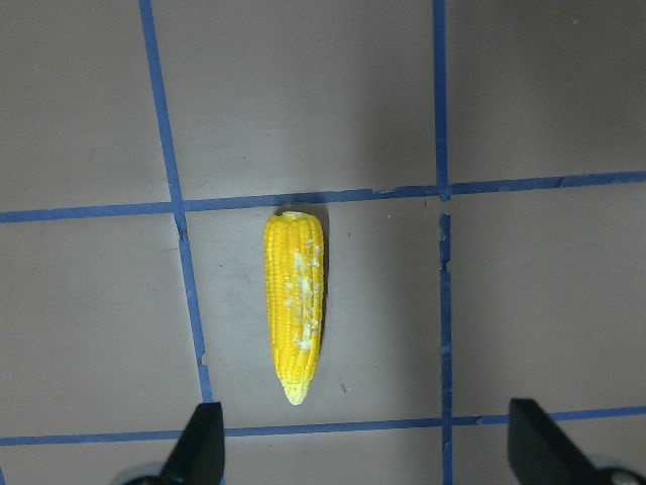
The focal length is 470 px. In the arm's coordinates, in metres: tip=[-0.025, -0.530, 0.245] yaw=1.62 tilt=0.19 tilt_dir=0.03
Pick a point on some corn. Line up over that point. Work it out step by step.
Corn: at (293, 232)
Going straight down, the gripper lands at: (340, 222)
Error right in the image ≈ -0.039 m
Error up in the image ≈ 0.002 m
Image right, in the arm's axes = (cos(yaw), sin(yaw)) = (cos(1.62), sin(1.62)) = (-0.049, 0.999)
Image up, in the arm's axes = (-sin(yaw), cos(yaw)) = (-0.999, -0.049)
Move = error right × image right + error up × image up = -0.039 × (-0.049, 0.999) + 0.002 × (-0.999, -0.049) = (0.000, -0.039) m
New position = tip + move = (-0.025, -0.530) + (0.000, -0.039) = (-0.025, -0.569) m
Length of the move = √(0.000² + (-0.039)²) = 0.039 m
Lined up to begin with (within 0.02 m)? 0.039 ≥ 0.02, so no
